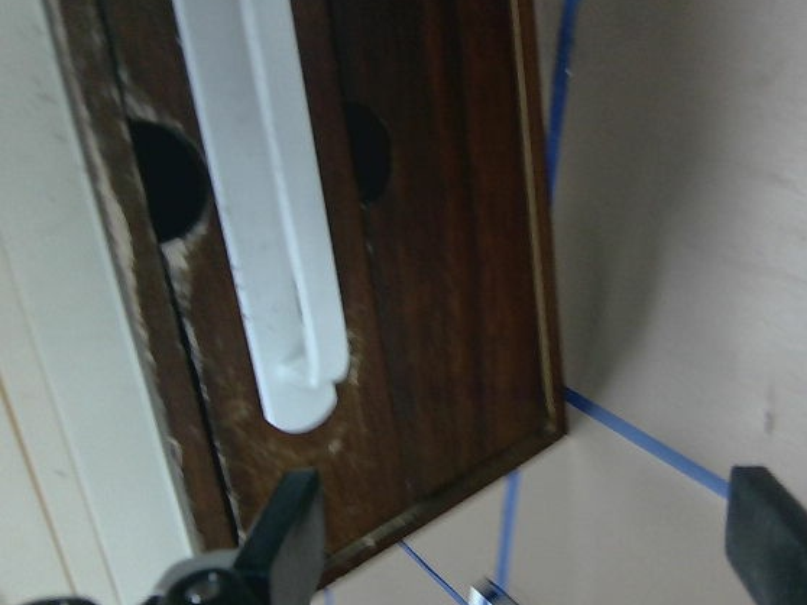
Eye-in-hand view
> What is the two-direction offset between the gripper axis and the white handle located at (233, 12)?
Left by 3.6 inches / up by 4.8 inches.
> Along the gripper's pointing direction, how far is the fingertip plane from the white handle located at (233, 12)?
3.3 inches.
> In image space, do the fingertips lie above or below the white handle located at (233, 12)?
Below.
